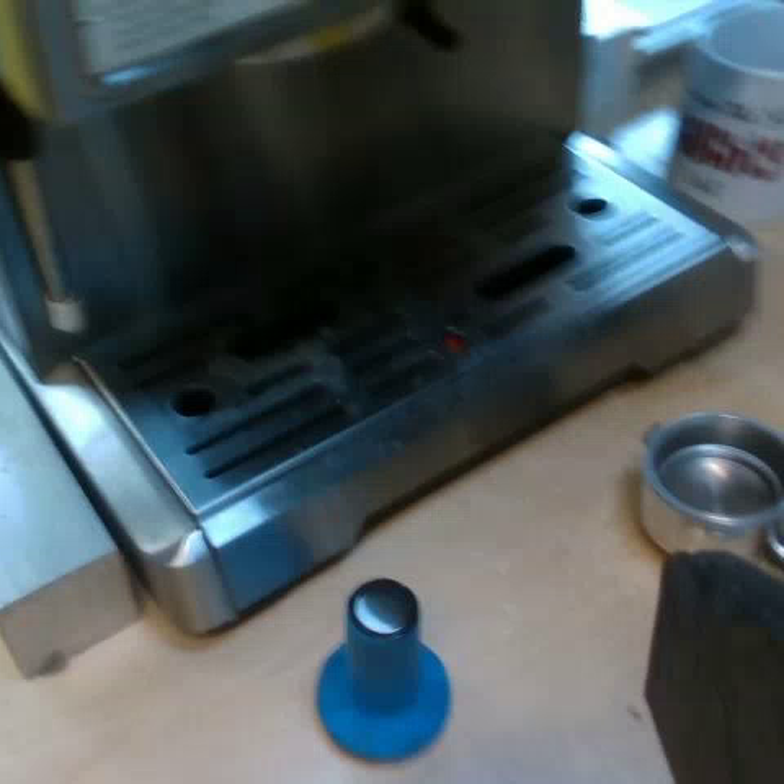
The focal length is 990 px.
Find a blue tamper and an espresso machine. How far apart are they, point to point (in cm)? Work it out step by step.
Blue tamper: pixel (383, 694), depth ≈ 34.8 cm
Espresso machine: pixel (291, 253), depth ≈ 47.9 cm
Offset in the image plane ≈ 17.9 cm
Depth offset = 47.9 - 34.8 = 13.1 cm
Straight-line distance = sqrt(offset in the image plane^2 + depth offset^2) = sqrt(17.9^2 + 13.1^2) = 22.2 cm
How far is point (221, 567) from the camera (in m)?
0.38
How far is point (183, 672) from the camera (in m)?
0.40
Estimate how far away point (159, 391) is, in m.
0.43
